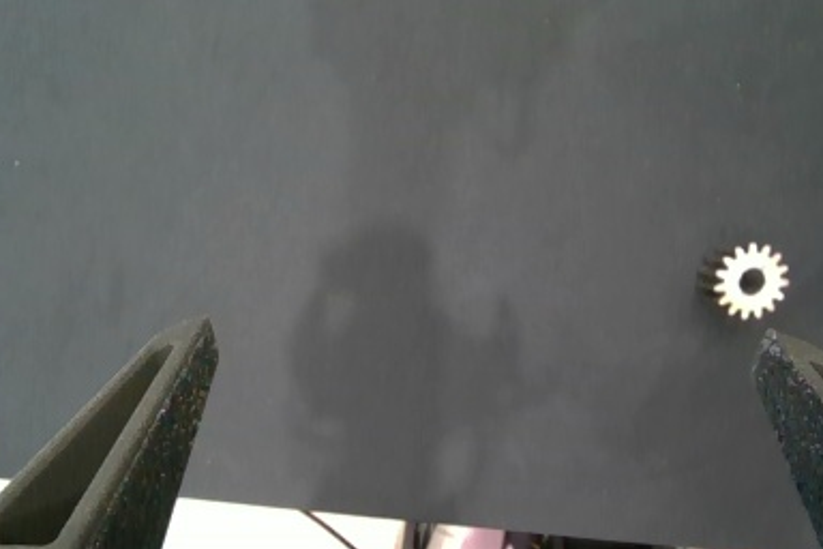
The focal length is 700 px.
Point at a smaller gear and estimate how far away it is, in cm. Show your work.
Location: (744, 282)
Edges: (721, 308), (770, 248)
Size in the image = sqrt((770 - 721)^2 + (308 - 248)^2) = 77 px
Physical size: about 4.1 cm
Depth = focal length * physical size / size in the image = 700 * 4.1 / 77 = 37.3 cm
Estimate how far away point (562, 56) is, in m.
0.381
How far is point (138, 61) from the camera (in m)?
0.372
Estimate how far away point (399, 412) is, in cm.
42.1
